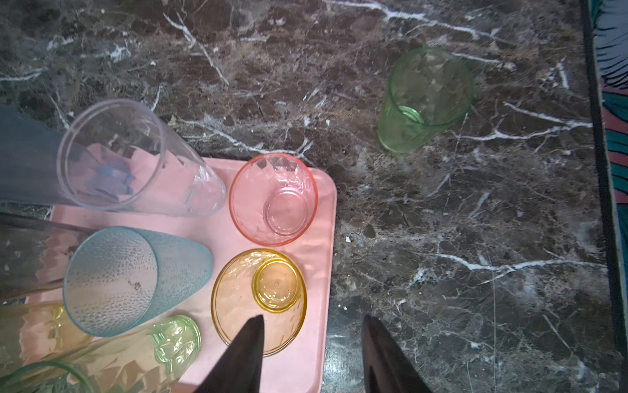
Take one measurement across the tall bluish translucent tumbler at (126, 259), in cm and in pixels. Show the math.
Physical size ≈ 7.9 cm
Edge pixels: (110, 227), (155, 316)
Size in the image = sqrt((155 - 110)^2 + (316 - 227)^2) = 100 px
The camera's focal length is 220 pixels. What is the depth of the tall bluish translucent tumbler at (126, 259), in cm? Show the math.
Distance = focal length * physical size / size in the image = 220 * 7.9 / 100 = 17.4 cm
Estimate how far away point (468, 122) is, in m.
0.308
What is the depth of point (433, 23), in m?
0.337
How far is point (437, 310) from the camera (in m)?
0.270
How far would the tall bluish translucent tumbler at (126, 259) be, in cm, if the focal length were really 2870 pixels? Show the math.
Distance = focal length * physical size / size in the image = 2870 * 7.9 / 100 = 226.7 cm
